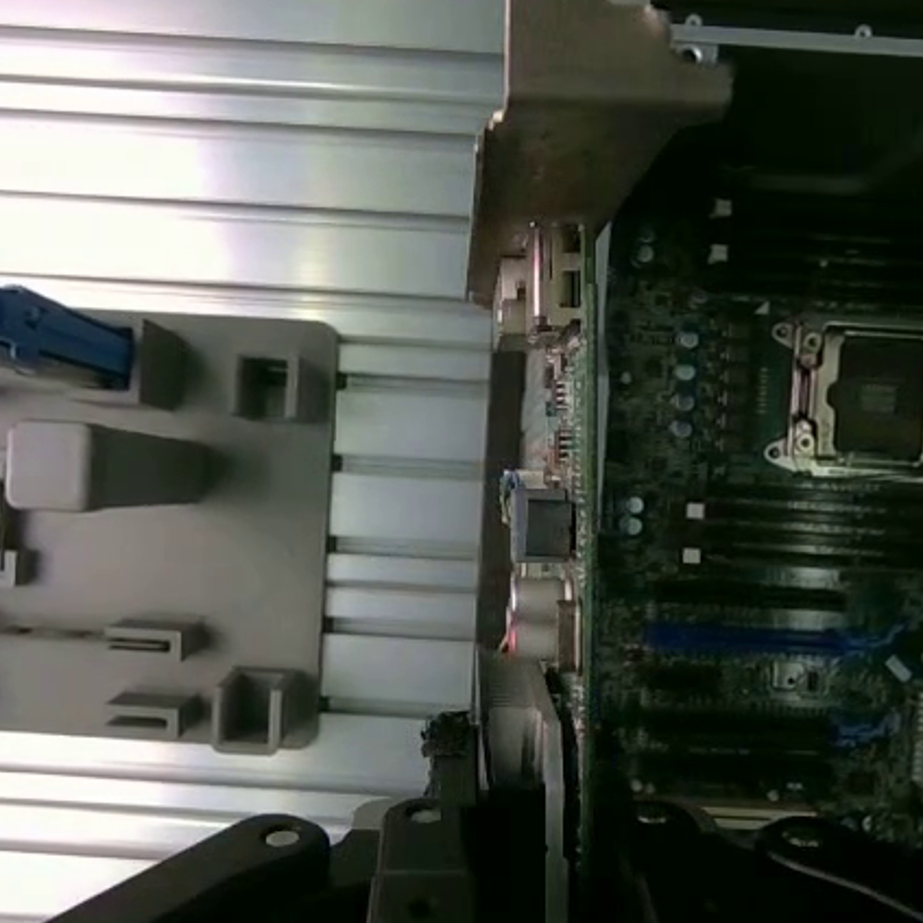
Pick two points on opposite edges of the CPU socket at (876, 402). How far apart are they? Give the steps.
Physical size ≈ 7.5 cm
Edge pixels: (872, 478), (881, 317)
Apparent size = √((881 − 872)² + (478 − 317)²) = 161 px
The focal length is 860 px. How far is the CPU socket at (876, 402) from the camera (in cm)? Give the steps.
Depth = focal length × physical size ÷ apparent size = 860 × 7.5 ÷ 161 = 40.1 cm
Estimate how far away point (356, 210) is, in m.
0.415
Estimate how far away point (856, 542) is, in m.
0.400
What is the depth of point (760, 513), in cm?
39.9
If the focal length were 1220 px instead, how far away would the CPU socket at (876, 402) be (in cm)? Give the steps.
Depth = focal length × physical size ÷ apparent size = 1220 × 7.5 ÷ 161 = 56.8 cm
